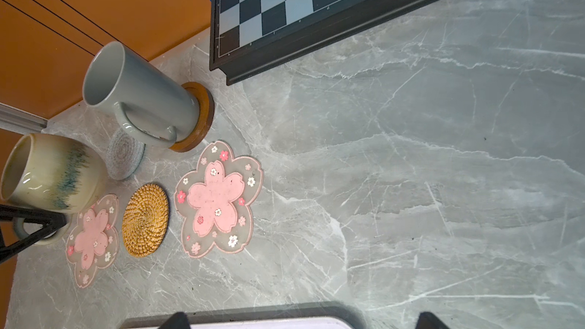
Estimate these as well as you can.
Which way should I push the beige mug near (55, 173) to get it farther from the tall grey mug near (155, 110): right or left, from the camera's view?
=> left
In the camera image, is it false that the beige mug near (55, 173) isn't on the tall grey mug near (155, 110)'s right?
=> no
